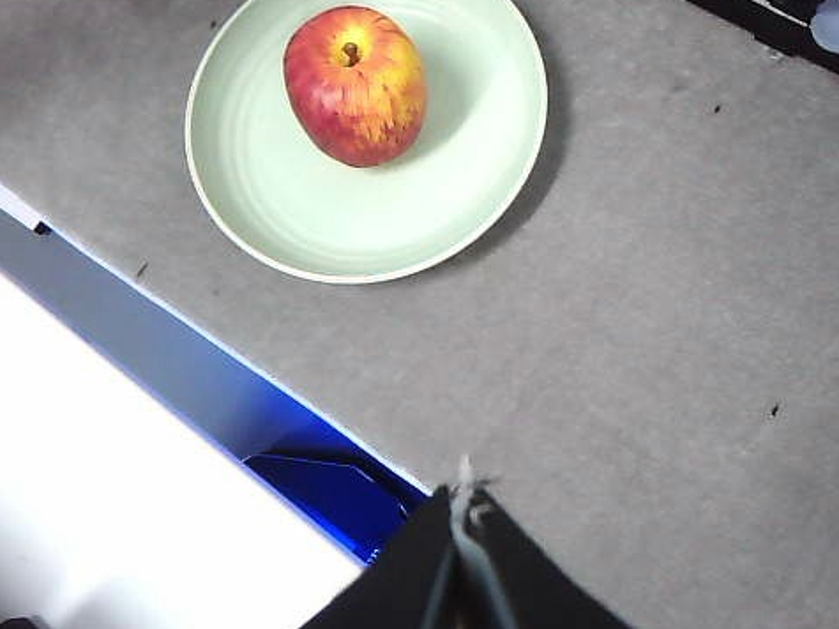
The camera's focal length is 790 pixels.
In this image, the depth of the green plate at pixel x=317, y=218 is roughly 439 millimeters.
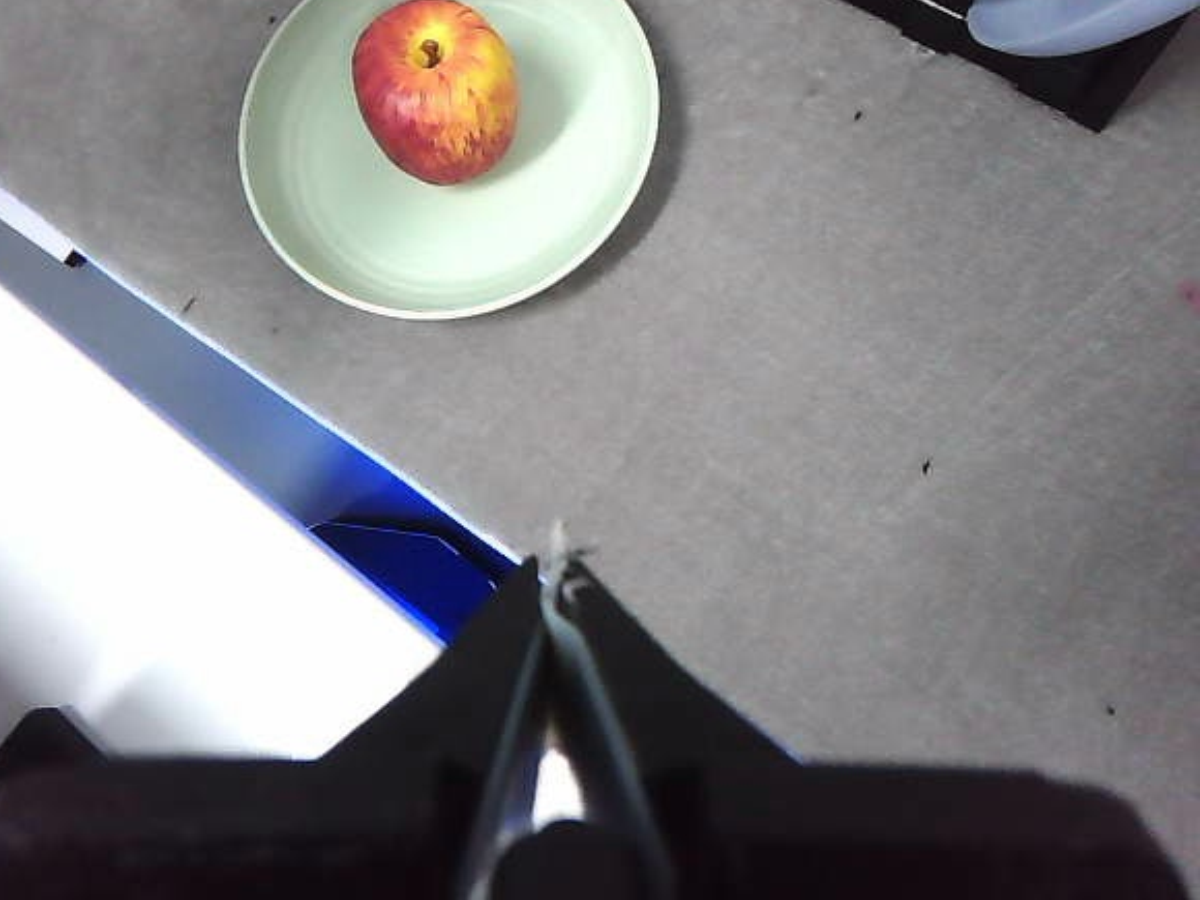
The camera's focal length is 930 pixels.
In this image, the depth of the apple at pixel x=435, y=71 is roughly 389 millimeters.
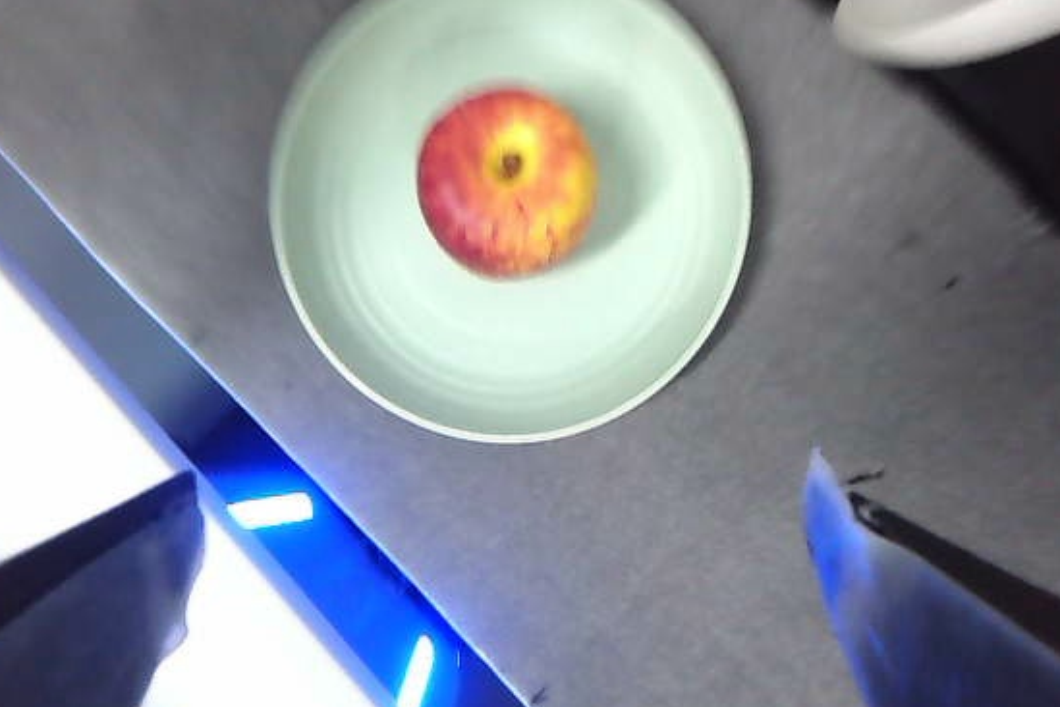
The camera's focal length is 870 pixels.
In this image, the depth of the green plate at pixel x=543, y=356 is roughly 377 millimeters.
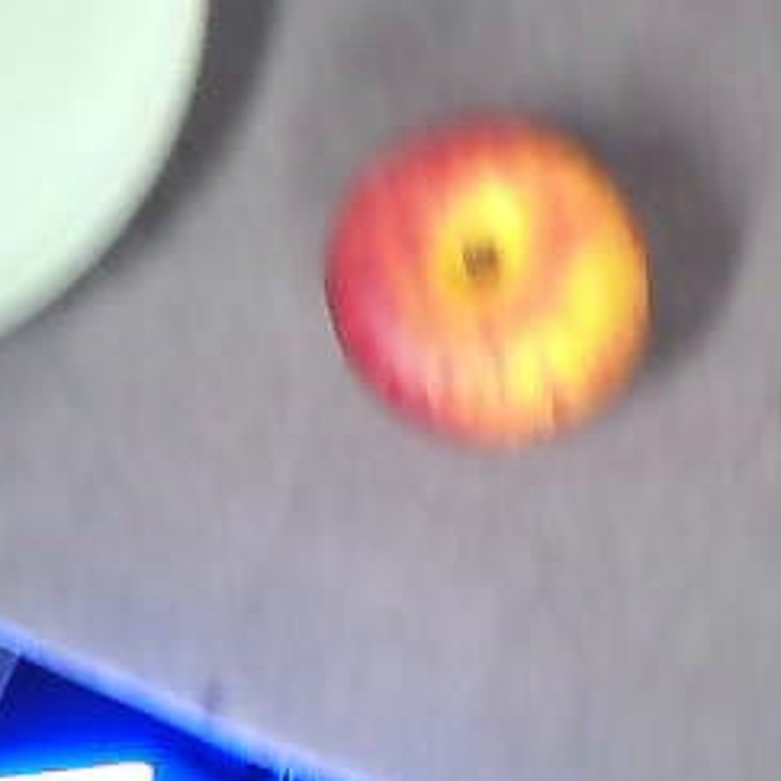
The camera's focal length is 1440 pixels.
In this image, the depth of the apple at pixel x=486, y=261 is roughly 305 millimeters.
